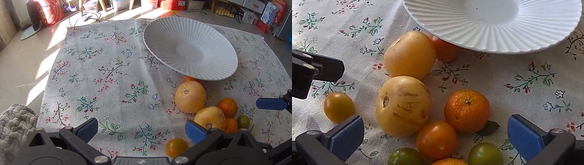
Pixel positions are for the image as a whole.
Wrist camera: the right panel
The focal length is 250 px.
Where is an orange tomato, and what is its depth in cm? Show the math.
Pixel: (437, 140)
Endpoints: (422, 155), (452, 126)
Size in the image = √((452 - 422)² + (155 - 126)²) = 42 px
Physical size ≈ 3.2 cm
Distance from the camera = focal length · physical size / size in the image = 250 · 3.2 / 42 = 19.0 cm
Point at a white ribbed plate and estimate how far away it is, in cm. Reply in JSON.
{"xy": [491, 7], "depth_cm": 29.8}
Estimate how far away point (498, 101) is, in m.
0.224
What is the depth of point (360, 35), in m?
0.284
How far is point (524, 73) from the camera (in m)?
0.236
